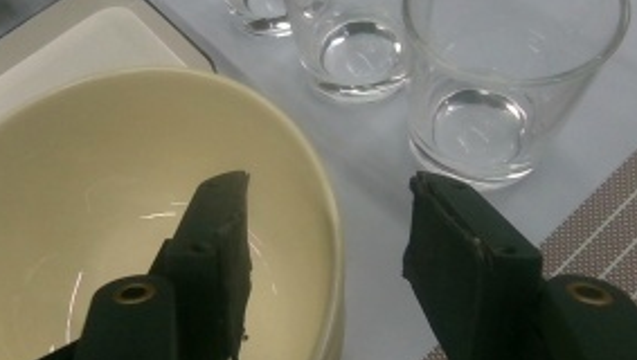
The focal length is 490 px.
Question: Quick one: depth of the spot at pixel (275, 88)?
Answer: 27.7 centimetres

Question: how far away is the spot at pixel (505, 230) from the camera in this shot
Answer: 8.0 centimetres

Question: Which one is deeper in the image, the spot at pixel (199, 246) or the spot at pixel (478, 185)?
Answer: The spot at pixel (478, 185)

